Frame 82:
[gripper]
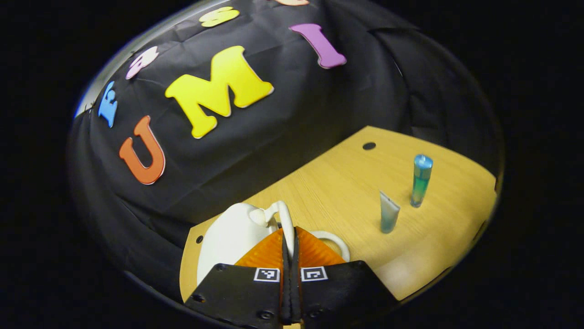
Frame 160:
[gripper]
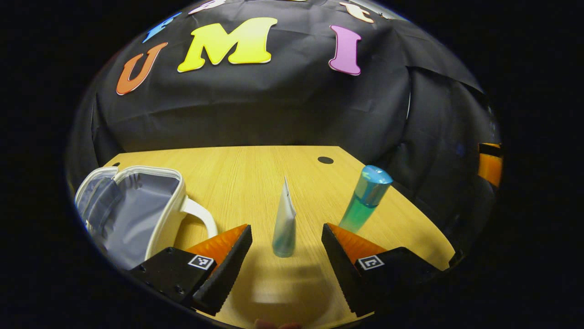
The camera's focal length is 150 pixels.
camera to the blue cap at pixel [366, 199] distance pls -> 0.126 m
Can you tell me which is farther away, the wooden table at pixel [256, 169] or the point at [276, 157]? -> The point at [276, 157]
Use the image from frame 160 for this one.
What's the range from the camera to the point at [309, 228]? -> 0.202 m
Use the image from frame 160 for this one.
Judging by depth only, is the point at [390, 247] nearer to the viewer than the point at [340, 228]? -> No
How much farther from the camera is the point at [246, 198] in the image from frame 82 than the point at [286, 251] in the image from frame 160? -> 0.417 m
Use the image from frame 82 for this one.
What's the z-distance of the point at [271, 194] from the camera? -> 0.521 m
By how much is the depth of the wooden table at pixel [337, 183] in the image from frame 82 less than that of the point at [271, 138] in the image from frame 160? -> 0.091 m
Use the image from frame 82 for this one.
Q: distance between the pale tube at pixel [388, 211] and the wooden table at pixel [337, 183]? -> 0.249 m
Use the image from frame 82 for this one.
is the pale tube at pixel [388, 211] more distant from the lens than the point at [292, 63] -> No
